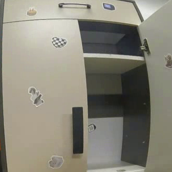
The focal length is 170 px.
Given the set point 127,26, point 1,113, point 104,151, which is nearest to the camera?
point 1,113

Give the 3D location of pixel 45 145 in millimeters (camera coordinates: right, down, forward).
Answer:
(-110, 194, 439)

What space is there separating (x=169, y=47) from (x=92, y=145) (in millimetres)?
591

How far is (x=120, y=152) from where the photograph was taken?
30.60 inches

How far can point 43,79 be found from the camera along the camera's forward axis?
47.5cm

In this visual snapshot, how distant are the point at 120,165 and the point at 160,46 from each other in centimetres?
54.1

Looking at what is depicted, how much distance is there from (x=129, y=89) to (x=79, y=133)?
386 millimetres

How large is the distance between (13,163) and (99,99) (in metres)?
0.512

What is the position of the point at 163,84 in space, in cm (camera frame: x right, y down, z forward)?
(24.4, -1.7, 48.5)

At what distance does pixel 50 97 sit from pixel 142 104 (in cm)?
36.3

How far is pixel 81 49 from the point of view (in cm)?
52.1

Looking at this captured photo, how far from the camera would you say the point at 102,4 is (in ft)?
1.906

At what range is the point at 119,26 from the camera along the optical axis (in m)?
0.606

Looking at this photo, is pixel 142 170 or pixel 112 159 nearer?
pixel 142 170

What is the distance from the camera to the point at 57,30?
0.520m

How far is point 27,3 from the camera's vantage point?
52.1 centimetres

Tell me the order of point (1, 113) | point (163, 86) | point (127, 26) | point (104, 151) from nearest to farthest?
point (1, 113) < point (163, 86) < point (127, 26) < point (104, 151)

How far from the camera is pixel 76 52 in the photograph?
20.32 inches

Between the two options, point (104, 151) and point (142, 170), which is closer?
point (142, 170)

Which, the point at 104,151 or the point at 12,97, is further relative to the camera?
the point at 104,151

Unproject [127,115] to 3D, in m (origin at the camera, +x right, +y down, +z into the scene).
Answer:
(0.197, 0.144, 0.752)

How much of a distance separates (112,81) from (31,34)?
0.471 m

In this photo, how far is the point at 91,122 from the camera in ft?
2.543
